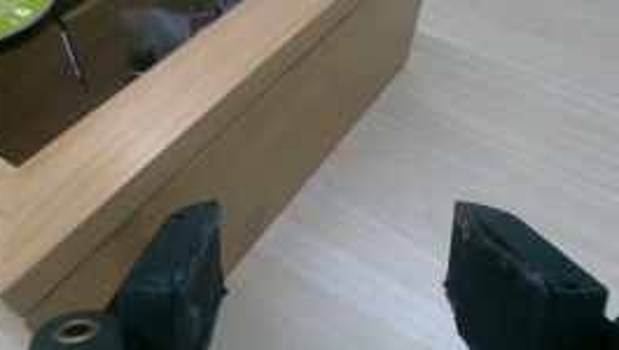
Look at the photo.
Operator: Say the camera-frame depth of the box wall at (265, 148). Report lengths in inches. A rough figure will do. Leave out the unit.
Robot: 7
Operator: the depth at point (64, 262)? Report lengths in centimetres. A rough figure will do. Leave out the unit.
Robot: 11
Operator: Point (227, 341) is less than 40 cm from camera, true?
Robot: Yep.
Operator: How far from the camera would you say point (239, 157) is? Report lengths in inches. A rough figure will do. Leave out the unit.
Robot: 6
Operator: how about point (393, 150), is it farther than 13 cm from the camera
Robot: Yep.
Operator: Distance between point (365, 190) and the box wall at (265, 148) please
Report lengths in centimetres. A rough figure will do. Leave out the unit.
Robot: 7
